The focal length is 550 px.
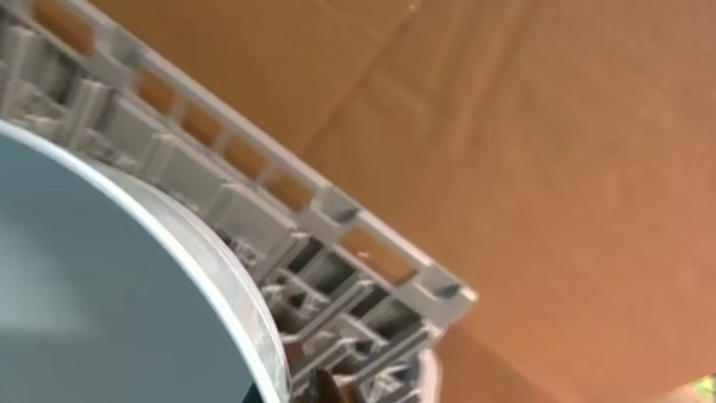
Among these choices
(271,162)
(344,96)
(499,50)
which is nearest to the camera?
(271,162)

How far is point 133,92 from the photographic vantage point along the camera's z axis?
38.6 centimetres

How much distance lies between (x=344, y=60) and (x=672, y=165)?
0.844 ft

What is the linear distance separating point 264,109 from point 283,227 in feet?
0.434

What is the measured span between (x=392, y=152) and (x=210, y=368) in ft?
1.234

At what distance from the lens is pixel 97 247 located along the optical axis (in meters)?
0.129

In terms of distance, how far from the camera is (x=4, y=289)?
0.436ft

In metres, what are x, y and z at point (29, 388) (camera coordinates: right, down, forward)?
(-0.088, 0.050, 0.135)

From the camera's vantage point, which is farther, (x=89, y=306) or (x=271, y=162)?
(x=271, y=162)

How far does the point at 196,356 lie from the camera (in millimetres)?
129

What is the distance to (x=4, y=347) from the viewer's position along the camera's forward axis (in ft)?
0.440

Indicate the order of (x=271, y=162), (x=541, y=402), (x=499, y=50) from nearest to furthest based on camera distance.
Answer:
1. (x=271, y=162)
2. (x=499, y=50)
3. (x=541, y=402)

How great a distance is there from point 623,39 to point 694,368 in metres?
0.312

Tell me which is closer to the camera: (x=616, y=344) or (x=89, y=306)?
(x=89, y=306)

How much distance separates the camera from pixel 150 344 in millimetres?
133

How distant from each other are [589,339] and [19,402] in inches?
20.22

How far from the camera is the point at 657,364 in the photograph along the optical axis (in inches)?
21.21

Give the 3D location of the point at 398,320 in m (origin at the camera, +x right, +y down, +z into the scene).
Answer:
(0.030, 0.093, 0.439)

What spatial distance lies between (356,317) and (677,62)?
0.939 ft

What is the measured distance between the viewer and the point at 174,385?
0.433 ft

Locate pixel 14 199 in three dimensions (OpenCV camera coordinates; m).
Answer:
(-0.084, -0.001, 0.125)

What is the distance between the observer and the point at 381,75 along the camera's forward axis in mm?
455

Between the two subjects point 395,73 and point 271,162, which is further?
point 395,73
